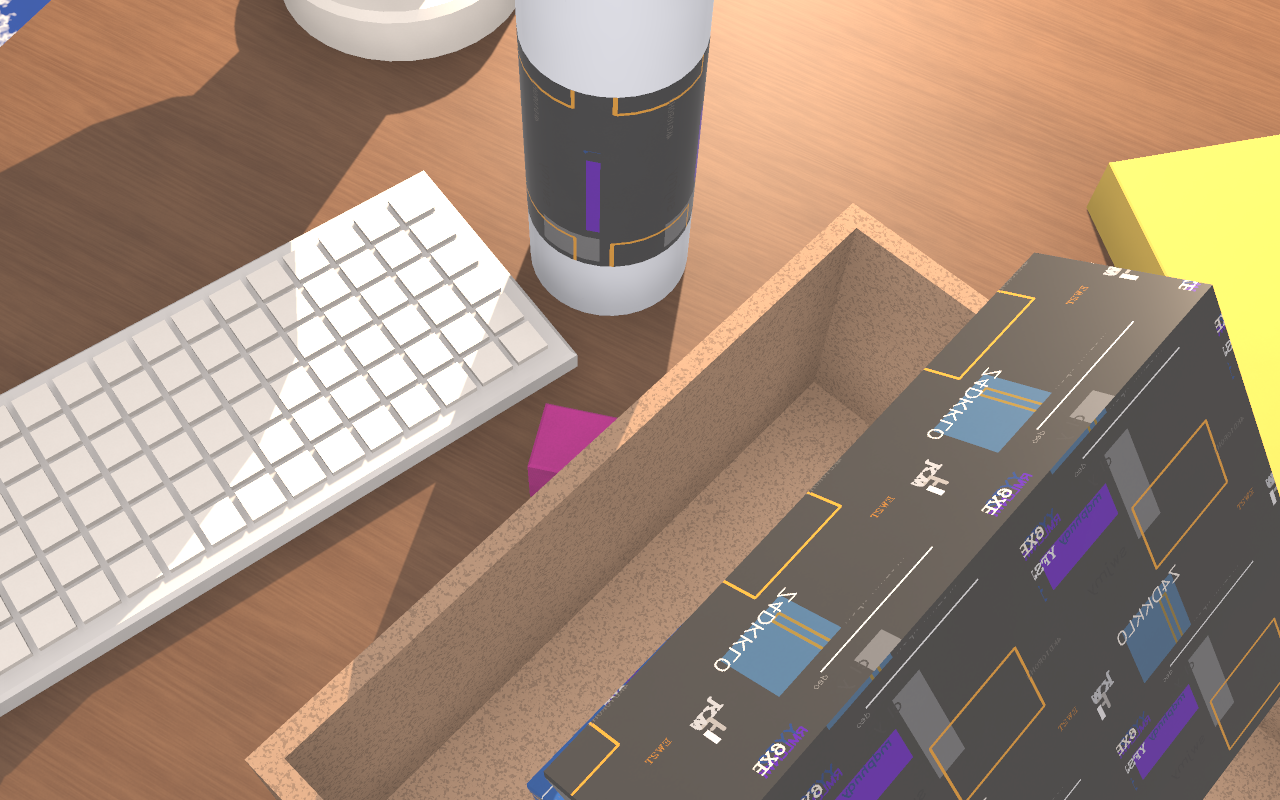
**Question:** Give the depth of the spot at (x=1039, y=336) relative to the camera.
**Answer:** 39.2 cm

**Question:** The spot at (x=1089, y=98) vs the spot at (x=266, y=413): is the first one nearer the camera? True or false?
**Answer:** false

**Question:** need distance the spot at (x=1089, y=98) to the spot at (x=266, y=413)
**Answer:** 45.1 cm

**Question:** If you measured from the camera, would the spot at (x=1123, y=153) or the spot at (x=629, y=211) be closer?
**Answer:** the spot at (x=629, y=211)

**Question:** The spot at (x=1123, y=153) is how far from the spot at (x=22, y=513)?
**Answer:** 55.2 cm

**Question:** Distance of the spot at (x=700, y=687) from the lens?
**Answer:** 35.4 cm

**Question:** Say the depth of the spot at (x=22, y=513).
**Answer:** 57.6 cm

